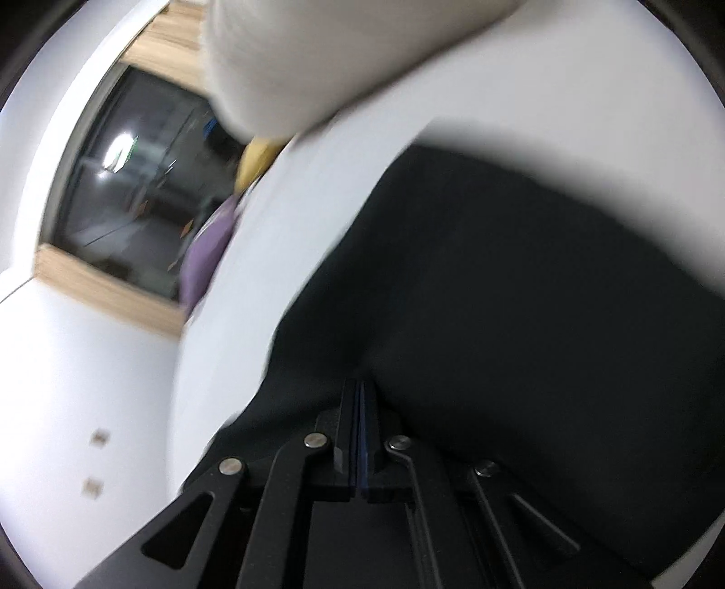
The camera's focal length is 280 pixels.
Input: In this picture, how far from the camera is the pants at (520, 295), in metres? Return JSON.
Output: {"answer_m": 0.10}
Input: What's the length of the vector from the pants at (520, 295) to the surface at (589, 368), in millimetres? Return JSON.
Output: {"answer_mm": 39}
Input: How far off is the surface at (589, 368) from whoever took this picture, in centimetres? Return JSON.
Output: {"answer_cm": 7}
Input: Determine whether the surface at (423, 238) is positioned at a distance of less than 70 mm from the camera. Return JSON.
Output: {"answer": false}
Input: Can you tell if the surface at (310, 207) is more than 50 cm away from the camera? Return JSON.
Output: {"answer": false}
